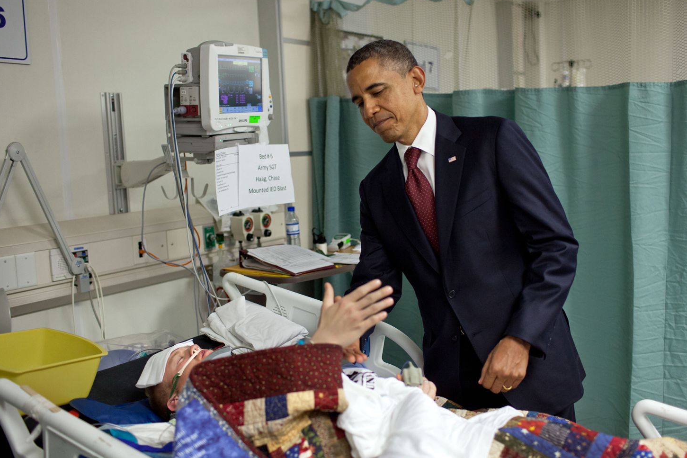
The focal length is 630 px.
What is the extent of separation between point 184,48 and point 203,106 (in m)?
0.96

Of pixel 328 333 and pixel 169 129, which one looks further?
pixel 169 129

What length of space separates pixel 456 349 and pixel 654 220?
1.09 meters

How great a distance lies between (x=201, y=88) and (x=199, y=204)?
97cm

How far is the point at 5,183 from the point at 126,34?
3.18 ft

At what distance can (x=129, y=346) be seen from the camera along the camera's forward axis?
2.56 m

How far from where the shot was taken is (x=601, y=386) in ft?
8.67

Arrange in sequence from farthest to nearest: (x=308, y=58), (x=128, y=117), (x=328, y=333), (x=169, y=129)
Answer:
(x=308, y=58)
(x=128, y=117)
(x=169, y=129)
(x=328, y=333)

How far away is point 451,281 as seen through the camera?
1.80m

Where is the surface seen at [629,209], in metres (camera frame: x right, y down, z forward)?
(1.11, -0.08, 2.44)

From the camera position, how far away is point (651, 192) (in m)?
2.38

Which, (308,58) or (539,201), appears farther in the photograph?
(308,58)

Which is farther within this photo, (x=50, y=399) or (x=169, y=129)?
(x=169, y=129)

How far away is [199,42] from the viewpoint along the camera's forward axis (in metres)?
3.18

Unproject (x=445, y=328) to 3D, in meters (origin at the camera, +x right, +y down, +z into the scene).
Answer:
(0.30, 0.29, 1.85)

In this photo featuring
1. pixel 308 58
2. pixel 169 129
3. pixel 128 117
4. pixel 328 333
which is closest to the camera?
pixel 328 333

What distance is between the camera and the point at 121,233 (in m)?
2.69

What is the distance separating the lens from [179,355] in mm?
2025

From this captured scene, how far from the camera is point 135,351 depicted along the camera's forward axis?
243 cm

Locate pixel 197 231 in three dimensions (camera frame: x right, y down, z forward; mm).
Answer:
(-695, 14, 3024)

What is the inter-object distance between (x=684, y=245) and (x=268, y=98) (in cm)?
171

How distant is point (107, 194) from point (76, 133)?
0.98 feet

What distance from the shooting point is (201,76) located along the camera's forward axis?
2352mm
